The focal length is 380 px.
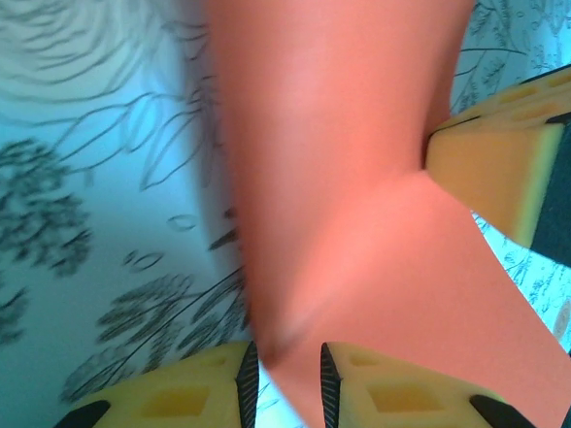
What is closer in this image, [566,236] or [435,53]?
[566,236]

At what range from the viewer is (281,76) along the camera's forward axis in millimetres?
85

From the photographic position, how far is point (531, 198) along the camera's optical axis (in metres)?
0.097

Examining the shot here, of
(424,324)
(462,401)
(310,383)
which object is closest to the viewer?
(462,401)

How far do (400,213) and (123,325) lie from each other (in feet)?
0.290

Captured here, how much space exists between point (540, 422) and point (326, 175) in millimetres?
328

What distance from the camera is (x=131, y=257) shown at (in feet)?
0.234

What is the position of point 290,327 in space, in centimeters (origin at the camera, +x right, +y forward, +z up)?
(0.1, 10.1, -3.0)

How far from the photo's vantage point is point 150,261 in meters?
0.074

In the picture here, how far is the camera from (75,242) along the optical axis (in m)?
0.065

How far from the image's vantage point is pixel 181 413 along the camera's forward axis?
7.0cm

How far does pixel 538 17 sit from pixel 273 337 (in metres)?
0.175

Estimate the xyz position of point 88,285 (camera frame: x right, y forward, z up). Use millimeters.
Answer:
(-35, 67, -13)

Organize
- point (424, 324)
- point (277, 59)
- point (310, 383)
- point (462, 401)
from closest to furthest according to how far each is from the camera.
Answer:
1. point (462, 401)
2. point (277, 59)
3. point (310, 383)
4. point (424, 324)

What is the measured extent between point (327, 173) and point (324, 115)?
1.5cm

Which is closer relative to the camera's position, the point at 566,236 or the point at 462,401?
the point at 462,401

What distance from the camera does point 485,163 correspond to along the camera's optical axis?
0.106 metres

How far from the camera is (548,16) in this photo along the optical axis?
170mm

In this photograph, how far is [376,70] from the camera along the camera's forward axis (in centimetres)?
10.2

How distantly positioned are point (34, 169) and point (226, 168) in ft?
0.115

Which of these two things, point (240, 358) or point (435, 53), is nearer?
point (240, 358)

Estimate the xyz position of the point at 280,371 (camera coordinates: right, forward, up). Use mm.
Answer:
(-1, 101, -42)
